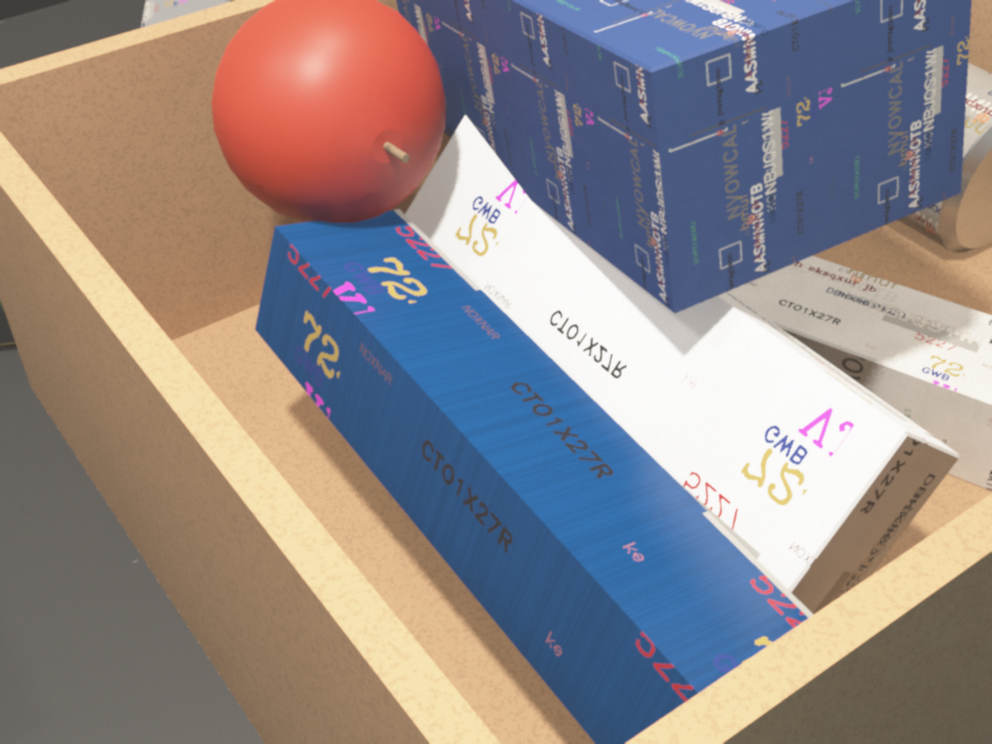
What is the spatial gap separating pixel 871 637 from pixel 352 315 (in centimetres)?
17.3

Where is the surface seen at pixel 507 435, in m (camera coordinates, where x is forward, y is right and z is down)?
(0.316, 0.003, 0.016)

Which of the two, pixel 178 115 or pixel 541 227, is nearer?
pixel 541 227

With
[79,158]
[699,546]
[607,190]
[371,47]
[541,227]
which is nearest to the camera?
[699,546]

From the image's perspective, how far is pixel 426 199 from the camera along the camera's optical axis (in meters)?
0.409

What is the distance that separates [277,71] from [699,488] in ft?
0.533

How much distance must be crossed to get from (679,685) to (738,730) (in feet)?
0.207

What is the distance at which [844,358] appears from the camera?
1.330ft

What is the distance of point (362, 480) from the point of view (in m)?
0.410

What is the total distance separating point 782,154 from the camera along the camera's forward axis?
0.308 meters

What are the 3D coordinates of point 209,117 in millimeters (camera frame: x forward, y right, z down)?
(422, -97, -87)

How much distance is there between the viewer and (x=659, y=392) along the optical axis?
1.110ft

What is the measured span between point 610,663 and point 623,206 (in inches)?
4.55

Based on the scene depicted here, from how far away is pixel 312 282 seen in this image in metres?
0.354

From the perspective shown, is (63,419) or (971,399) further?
(63,419)

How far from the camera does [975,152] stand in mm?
458

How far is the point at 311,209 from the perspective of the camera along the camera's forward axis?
0.365m

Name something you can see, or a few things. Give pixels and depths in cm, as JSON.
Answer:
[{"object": "box", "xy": [517, 476], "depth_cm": 30.5}]
